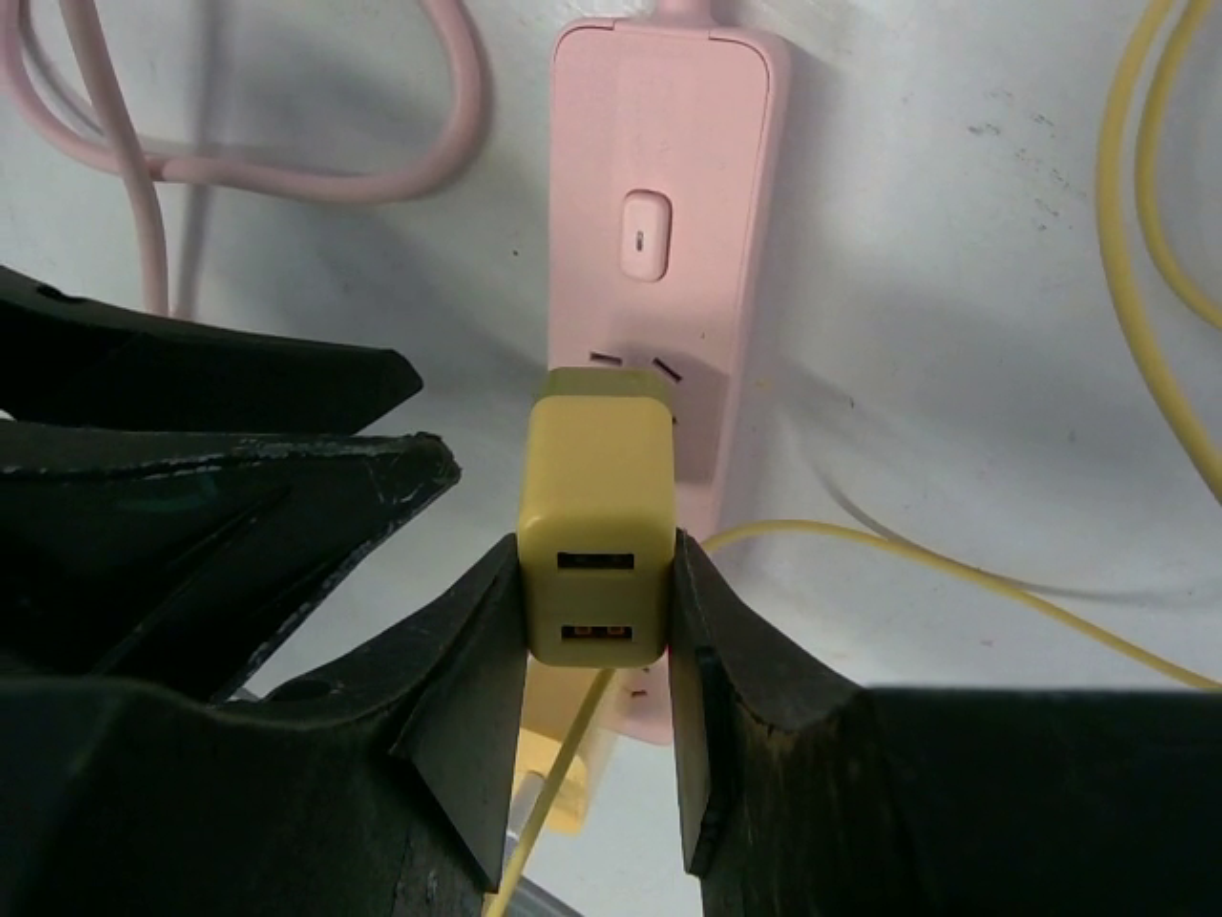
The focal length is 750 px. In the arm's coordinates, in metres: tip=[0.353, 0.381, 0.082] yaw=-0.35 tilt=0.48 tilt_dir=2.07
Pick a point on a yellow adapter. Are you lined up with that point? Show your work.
Yellow adapter: pixel (596, 516)
Going straight down, the gripper lands at: (599, 547)
Error right in the image ≈ 0.009 m
Error up in the image ≈ 0.023 m
Image right, in the arm's axes = (cos(yaw), sin(yaw)) = (cos(-0.35), sin(-0.35)) = (0.939, -0.343)
Image up, in the arm's axes = (-sin(yaw), cos(yaw)) = (0.343, 0.939)
Move = error right * image right + error up * image up = 0.009 * (0.939, -0.343) + 0.023 * (0.343, 0.939) = (0.016, 0.019) m
Goal = tip + move = (0.353, 0.381) + (0.016, 0.019) = (0.369, 0.400) m
Length of the move = sqrt(0.016^2 + 0.019^2) = 0.025 m
Lined up (within 0.02 m)? 0.025 >= 0.02, so no
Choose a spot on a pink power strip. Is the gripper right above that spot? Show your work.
Pink power strip: pixel (669, 104)
Going straight down, the gripper lands at: (599, 547)
Error right in the image ≈ 0.001 m
Error up in the image ≈ 0.077 m
Image right, in the arm's axes = (cos(yaw), sin(yaw)) = (cos(-0.35), sin(-0.35)) = (0.939, -0.343)
Image up, in the arm's axes = (-sin(yaw), cos(yaw)) = (0.343, 0.939)
Move = error right * image right + error up * image up = 0.001 * (0.939, -0.343) + 0.077 * (0.343, 0.939) = (0.027, 0.072) m
Goal = tip + move = (0.353, 0.381) + (0.027, 0.072) = (0.380, 0.453) m
Length of the move = sqrt(0.027^2 + 0.072^2) = 0.077 m
Lined up (within 0.02 m)? 0.077 >= 0.02, so no
